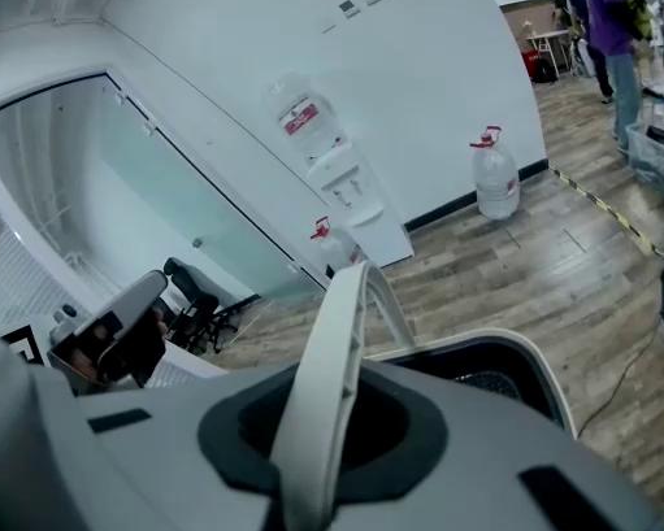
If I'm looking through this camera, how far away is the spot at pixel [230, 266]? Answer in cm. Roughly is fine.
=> Close to 173 centimeters.
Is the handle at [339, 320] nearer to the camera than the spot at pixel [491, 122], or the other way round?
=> Going with the handle at [339, 320].
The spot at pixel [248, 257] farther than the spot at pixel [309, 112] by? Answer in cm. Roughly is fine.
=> Close to 75 centimeters.
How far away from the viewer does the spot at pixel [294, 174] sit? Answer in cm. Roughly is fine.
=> It's about 121 centimeters away.
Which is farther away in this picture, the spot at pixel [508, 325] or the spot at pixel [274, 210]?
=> The spot at pixel [274, 210] lies farther out.
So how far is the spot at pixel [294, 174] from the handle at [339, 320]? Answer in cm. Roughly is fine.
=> The distance is about 131 centimeters.
